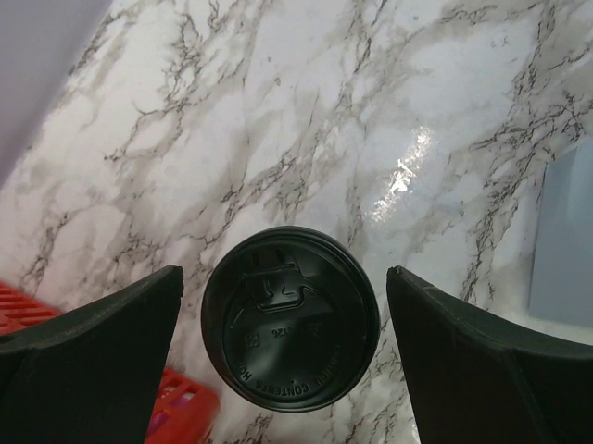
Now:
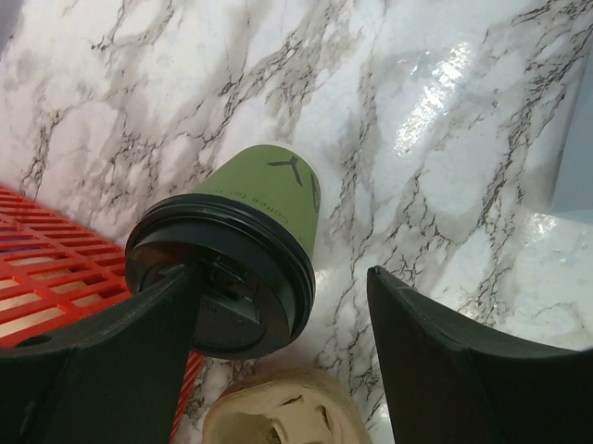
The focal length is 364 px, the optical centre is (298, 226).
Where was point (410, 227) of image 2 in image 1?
hidden
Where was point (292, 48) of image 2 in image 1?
[286, 164]
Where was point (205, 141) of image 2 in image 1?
[206, 242]
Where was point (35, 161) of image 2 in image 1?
[38, 259]
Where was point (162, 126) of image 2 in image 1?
[166, 228]
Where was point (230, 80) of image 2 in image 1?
[231, 190]
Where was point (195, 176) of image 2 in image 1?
[197, 274]
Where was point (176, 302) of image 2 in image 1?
on the gripper
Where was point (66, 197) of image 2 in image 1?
[66, 293]
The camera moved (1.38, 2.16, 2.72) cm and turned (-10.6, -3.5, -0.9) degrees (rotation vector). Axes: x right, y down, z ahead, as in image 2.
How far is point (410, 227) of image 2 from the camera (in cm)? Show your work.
Same point in image 1: hidden, so can't triangulate
Depth ≈ 25.0 cm
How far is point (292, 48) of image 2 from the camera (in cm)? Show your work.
Same point in image 1: (286, 164)
Lens distortion: small
With the camera's turn undone = (286, 164) rotated by (10.6, 3.5, 0.9) degrees = (310, 92)
Disparity in y = 92 - 48 = 44 px
Pixels from centre = 92 - 226 = -134 px
Depth = (focal length × move down - pixels from centre × move ahead) / disparity = (364 × 2.16 - (-134) × 2.72) / 44 = (786.24 - (-364.48)) / 44 = 1150.72 / 44 = 26.2 cm
